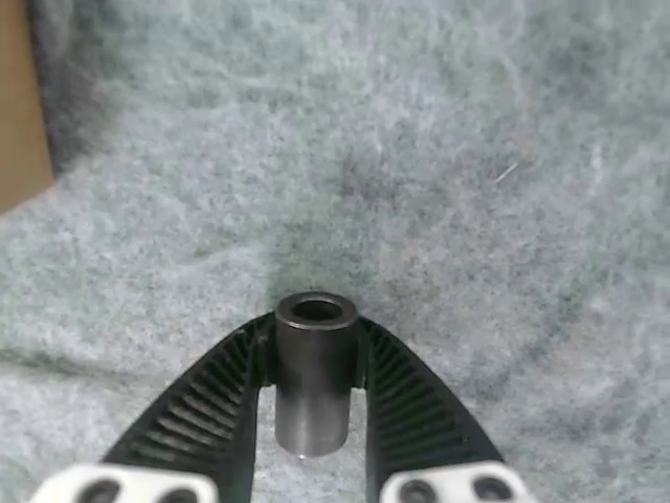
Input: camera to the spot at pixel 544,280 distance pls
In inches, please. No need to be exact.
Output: 5 in
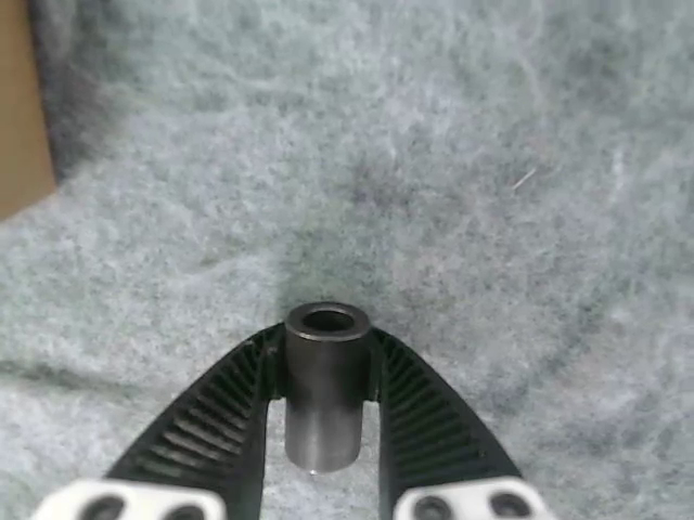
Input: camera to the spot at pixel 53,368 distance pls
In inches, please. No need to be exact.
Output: 5 in
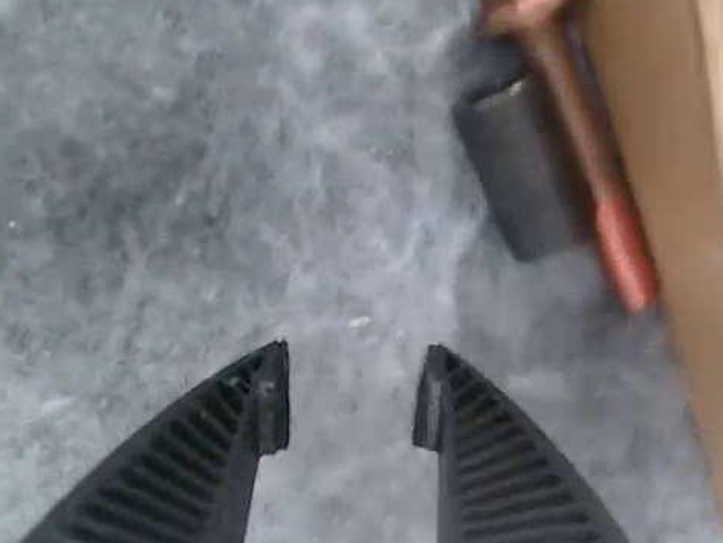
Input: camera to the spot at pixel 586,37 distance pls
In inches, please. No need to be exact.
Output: 5 in
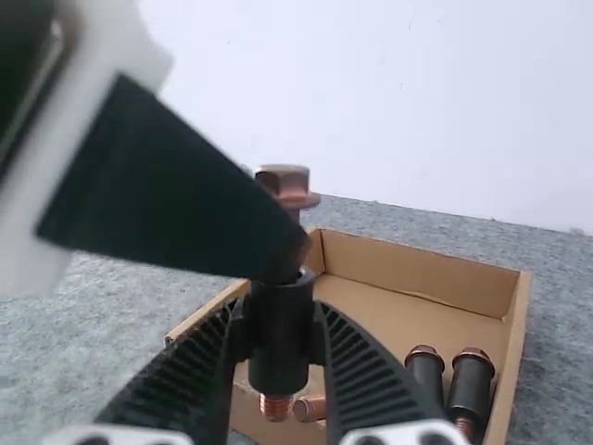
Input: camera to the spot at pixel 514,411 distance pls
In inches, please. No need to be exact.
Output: 8 in
